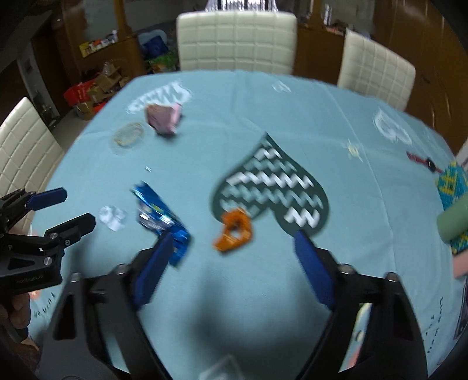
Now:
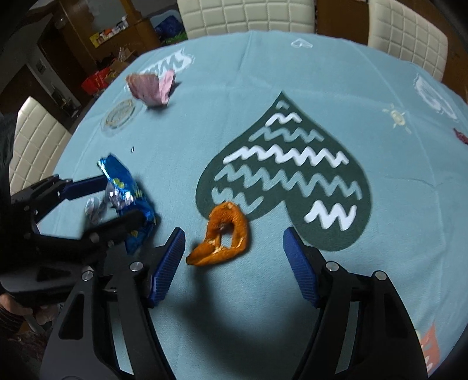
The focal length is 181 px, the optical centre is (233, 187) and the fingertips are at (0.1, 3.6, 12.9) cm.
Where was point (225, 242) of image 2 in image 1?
[235, 235]
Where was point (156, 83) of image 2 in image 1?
[171, 116]
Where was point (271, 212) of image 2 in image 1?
[263, 216]
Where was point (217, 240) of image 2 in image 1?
[230, 234]
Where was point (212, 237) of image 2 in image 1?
[227, 232]
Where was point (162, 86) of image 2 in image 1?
[171, 117]
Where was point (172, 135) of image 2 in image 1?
[184, 160]
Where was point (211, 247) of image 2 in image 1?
[227, 238]
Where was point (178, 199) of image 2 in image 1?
[195, 208]
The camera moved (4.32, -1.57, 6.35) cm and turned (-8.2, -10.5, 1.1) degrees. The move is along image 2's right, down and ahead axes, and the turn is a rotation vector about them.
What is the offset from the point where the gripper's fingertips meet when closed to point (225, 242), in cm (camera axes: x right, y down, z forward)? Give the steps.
In image 1: (235, 235)
Lens distortion: small
With the camera's turn undone = (235, 235) rotated by (8.2, 10.5, -1.1) degrees = (269, 208)
Shift in x = 269 - 225 = 44 px
Pixels from centre = 269 - 233 = 36 px
Depth = (focal length × move right - pixels from centre × move ahead) / shift = (181 × 4.32 - 36 × 6.35) / 44 = (781.92 - 228.6) / 44 = 553.32 / 44 = 12.6 cm
Right of the camera = (x - centre x) × depth / focal length = (225 - 233) × 12.6 / 181 = -0.6 cm
Down from the camera = (y - centre y) × depth / focal length = (242 - 187) × 12.6 / 181 = 3.8 cm
Offset = (right, down, depth) - fingertips = (-0.6, 3.8, 12.6) - (0.1, 3.6, 12.9) = (-0.7, 0.2, -0.3) cm
Would the fingertips close on that exact spot? yes
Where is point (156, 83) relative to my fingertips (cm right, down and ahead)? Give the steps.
In image 1: (171, 116)
Lens distortion: too large to triangulate
Depth ≈ 18.6 cm
Right of the camera ≈ -9.7 cm
Down from the camera ≈ -13.1 cm
Offset = (right, down, depth) - fingertips = (-9.7, -13.1, 18.6) - (0.1, 3.6, 12.9) = (-9.8, -16.7, 5.7) cm
Would the fingertips close on that exact spot? no
